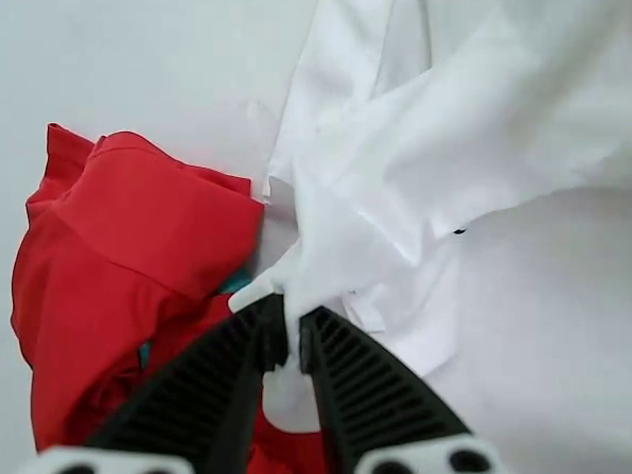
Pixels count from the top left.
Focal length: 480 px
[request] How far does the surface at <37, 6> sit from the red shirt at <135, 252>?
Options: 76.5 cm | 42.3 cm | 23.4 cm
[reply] 23.4 cm
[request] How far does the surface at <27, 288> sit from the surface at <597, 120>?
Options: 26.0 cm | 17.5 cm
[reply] 26.0 cm
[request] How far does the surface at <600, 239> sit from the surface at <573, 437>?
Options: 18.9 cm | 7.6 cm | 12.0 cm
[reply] 7.6 cm
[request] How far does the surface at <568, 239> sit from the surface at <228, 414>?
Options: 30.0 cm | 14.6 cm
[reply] 14.6 cm
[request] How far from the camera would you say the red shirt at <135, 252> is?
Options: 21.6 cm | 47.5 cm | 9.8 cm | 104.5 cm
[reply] 21.6 cm
